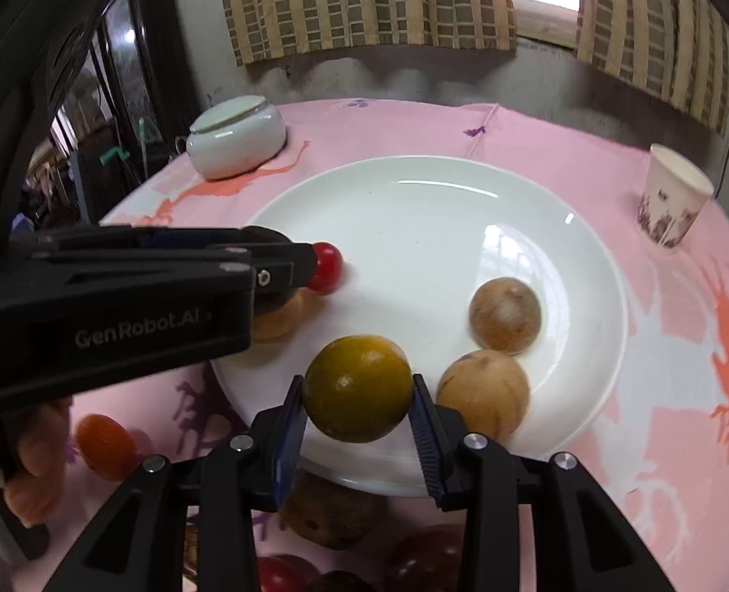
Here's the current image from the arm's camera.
Q: How far apart, point to point, are the yellow-green orange at (358, 387) and the white plate at (414, 188)?
A: 20.0cm
Q: Along the viewing direction, how far away is the white plate at (414, 188)?
A: 24.8cm
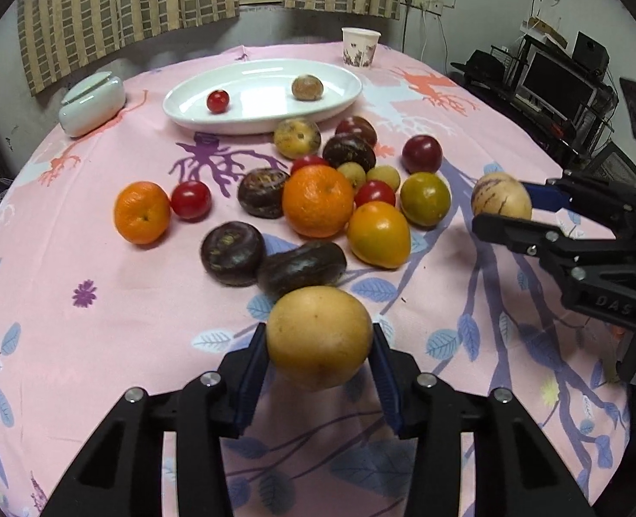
Q: How far apart, point to point, are pixel (532, 165) and pixel (269, 223)?
A: 36.0cm
Q: Along the viewing direction, how far away is the brown round fruit at (306, 87)?
A: 27.7cm
